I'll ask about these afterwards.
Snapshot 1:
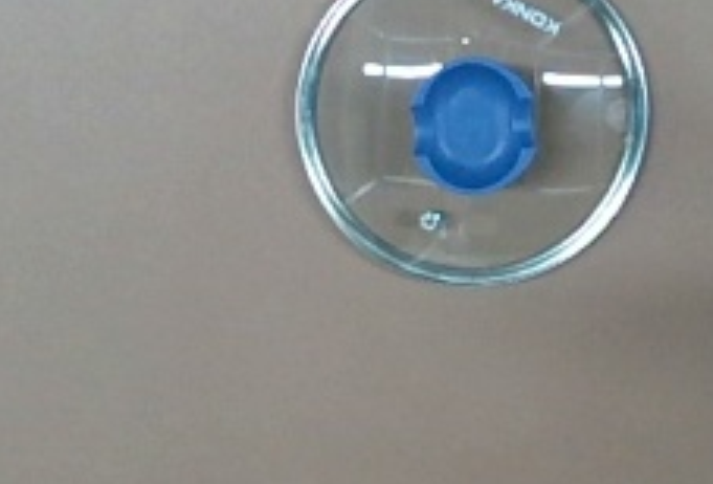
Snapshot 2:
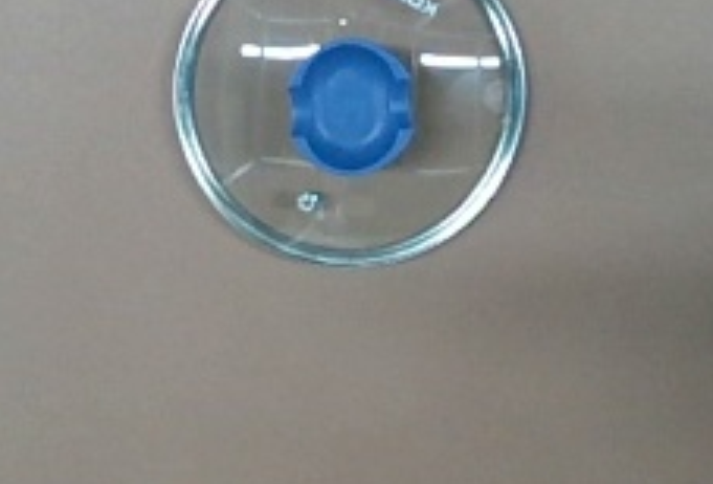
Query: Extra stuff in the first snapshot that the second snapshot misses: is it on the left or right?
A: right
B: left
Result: B
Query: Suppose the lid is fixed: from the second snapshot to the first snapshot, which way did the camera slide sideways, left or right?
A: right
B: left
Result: B
